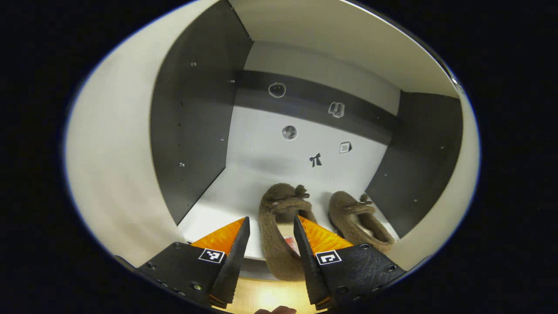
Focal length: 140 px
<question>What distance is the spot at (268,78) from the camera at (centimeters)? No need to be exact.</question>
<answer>27 centimeters</answer>
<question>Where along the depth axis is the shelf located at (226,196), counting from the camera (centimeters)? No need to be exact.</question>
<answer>29 centimeters</answer>
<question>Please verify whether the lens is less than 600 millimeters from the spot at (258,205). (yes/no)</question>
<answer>yes</answer>
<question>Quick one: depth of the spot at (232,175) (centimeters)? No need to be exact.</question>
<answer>37 centimeters</answer>
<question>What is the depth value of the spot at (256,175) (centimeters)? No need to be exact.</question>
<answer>40 centimeters</answer>
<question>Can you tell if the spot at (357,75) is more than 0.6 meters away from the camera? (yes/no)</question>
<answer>no</answer>
